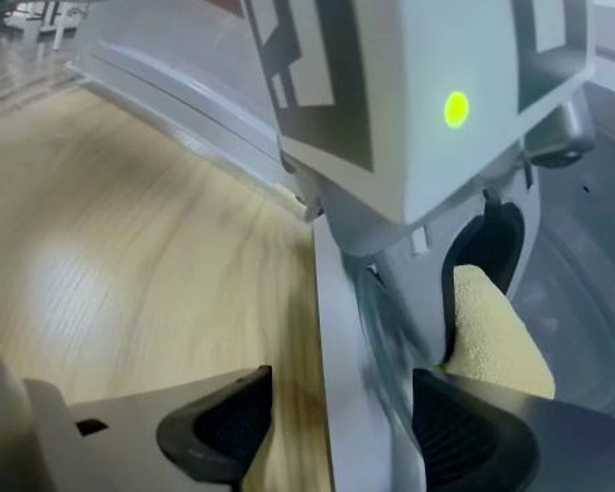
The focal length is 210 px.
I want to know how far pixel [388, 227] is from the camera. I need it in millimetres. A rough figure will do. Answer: 67
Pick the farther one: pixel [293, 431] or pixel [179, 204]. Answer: pixel [179, 204]
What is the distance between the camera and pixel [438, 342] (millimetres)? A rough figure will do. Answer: 95
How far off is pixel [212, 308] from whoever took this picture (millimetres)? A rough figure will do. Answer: 115
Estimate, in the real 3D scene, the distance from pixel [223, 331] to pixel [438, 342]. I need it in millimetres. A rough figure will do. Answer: 124
